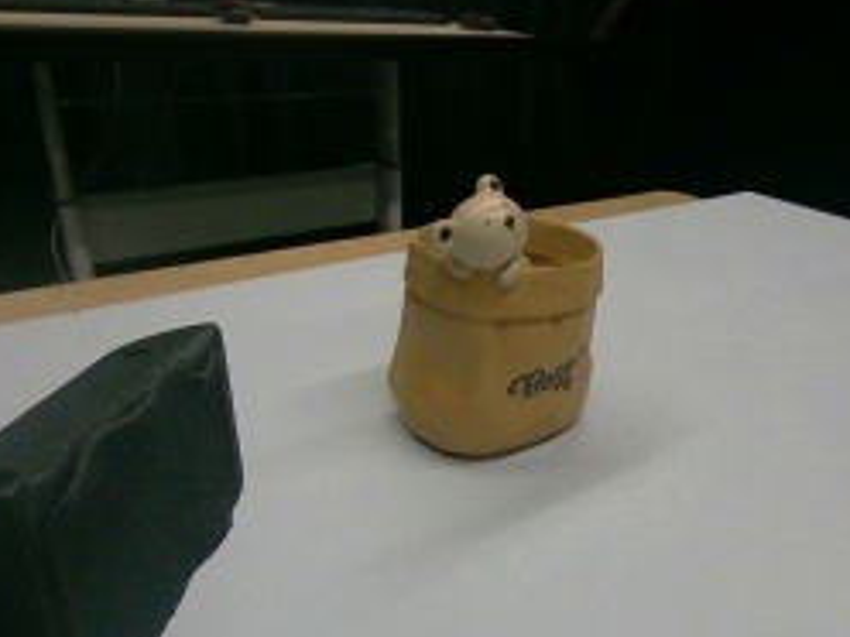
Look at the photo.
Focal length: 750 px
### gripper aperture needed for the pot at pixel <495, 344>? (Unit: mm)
75 mm

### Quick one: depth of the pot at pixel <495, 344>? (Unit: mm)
272 mm

